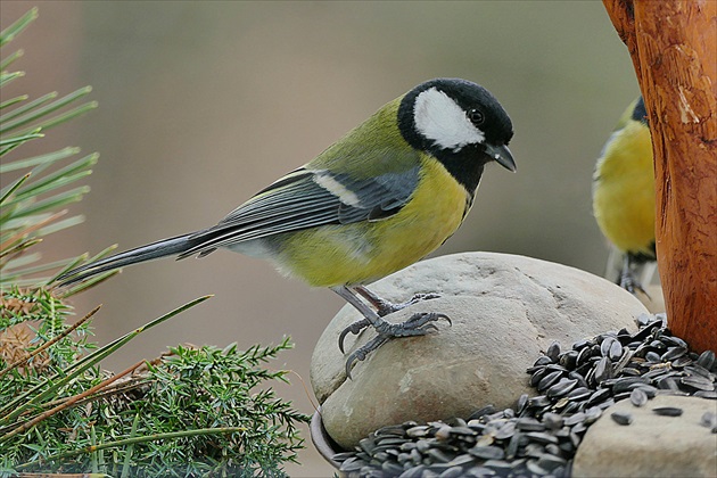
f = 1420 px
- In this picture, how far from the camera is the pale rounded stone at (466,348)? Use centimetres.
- 39.3 centimetres.
